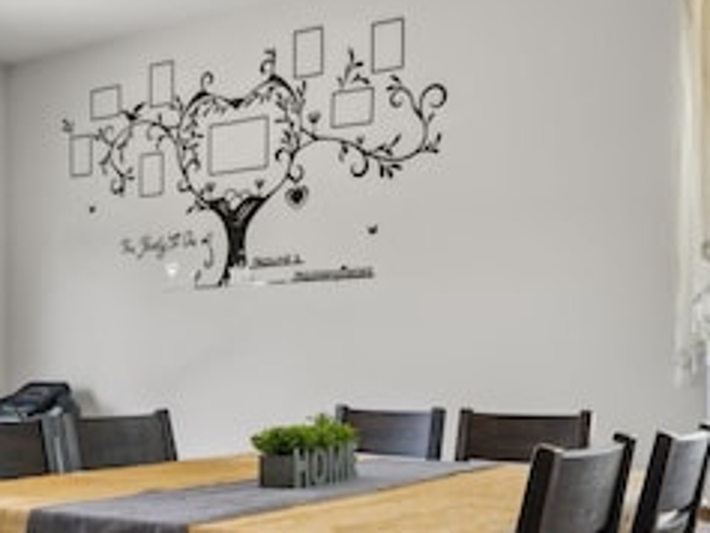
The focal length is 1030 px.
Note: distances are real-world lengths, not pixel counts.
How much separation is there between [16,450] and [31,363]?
2379 mm

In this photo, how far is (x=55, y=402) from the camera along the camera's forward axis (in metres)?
4.46

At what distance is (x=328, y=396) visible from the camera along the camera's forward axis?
3883 millimetres

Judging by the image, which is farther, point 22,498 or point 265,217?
point 265,217

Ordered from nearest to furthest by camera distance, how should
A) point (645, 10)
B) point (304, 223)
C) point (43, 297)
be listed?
point (645, 10) → point (304, 223) → point (43, 297)

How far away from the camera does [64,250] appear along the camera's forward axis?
4.73 metres

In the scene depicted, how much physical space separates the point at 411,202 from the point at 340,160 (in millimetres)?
367

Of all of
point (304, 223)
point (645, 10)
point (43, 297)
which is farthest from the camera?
point (43, 297)

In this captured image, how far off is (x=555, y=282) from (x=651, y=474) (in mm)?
1634

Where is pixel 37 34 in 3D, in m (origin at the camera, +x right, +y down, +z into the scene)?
(-1.40, -1.00, 4.62)

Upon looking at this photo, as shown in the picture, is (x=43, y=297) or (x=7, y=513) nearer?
(x=7, y=513)

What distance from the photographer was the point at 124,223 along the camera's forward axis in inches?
179

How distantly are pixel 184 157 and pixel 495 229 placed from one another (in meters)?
1.48

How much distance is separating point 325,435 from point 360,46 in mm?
2036

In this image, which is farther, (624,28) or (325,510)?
(624,28)

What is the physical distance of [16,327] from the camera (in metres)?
4.88

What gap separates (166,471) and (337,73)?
6.43ft

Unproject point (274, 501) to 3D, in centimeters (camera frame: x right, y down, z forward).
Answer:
(-16, 45, 193)

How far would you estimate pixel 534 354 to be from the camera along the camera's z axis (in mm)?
3444

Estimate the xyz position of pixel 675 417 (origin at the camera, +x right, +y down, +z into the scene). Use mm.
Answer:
(988, 473, 3165)

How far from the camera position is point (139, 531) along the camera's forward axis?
165 centimetres

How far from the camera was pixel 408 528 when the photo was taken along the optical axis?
1.63 metres

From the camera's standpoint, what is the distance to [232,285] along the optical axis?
13.7 feet
